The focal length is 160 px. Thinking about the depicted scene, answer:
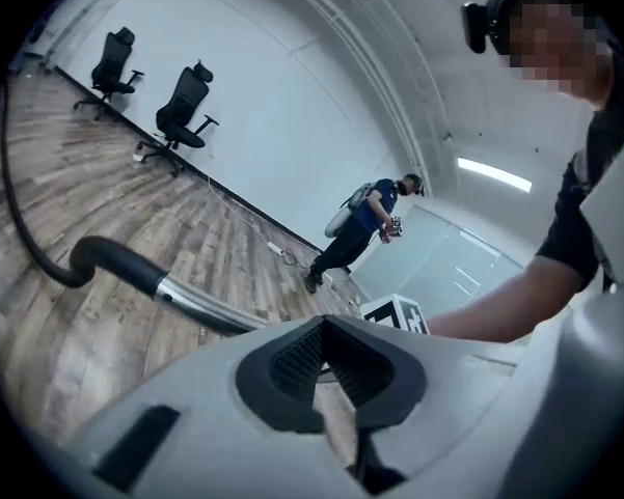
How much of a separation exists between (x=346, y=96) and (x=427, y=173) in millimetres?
2118

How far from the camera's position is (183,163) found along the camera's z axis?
62.92 inches

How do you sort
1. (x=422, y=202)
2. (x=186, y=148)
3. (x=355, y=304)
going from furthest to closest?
(x=422, y=202), (x=355, y=304), (x=186, y=148)

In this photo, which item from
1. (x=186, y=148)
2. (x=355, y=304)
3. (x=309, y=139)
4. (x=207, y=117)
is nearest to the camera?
(x=207, y=117)

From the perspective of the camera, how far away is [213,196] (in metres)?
1.73

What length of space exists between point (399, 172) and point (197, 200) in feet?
12.08

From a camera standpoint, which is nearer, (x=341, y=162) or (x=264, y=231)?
(x=264, y=231)

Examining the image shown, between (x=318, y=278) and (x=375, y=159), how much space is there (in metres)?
2.47

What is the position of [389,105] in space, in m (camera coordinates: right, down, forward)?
(1.185, -2.237, 1.704)

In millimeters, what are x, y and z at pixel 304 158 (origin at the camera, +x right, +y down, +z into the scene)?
(-125, -1419, 2216)

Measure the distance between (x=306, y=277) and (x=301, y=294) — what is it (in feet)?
1.37

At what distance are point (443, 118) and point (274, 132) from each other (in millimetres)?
3046

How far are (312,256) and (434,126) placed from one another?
3401 millimetres

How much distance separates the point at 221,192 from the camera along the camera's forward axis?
2.02 metres

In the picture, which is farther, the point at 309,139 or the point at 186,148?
the point at 309,139

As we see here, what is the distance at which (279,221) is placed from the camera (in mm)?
2665

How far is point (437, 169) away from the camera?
2.63 metres

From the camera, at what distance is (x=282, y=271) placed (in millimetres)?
1593

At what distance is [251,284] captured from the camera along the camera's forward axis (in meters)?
1.09

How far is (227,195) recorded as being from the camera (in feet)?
6.93

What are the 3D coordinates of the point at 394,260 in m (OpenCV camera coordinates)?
(1.731, 0.257, 3.078)

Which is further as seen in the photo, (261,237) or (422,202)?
(422,202)

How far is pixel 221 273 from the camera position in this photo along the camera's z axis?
955mm
